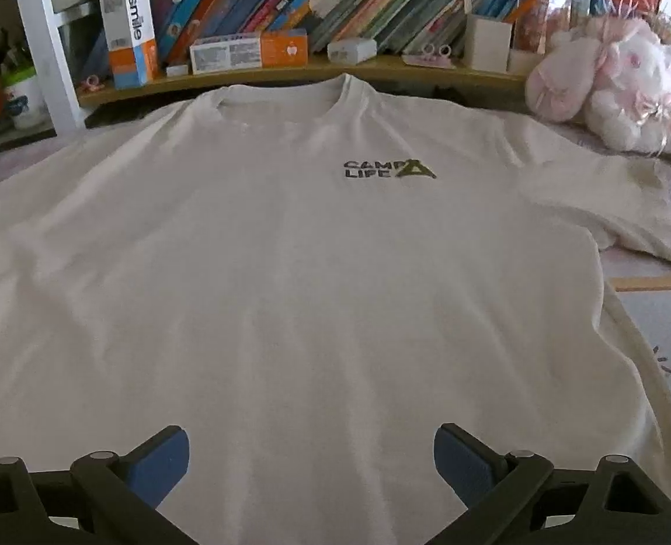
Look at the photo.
| depth at the spot at pixel (235, 13) | 49.2 centimetres |
| the low bookshelf located at (289, 10) minus the white T-shirt located at (289, 286) depth | 23.7 centimetres |
| proximity winner the spot at pixel (516, 342) vs the small dark logo located at (392, 168) | the spot at pixel (516, 342) |
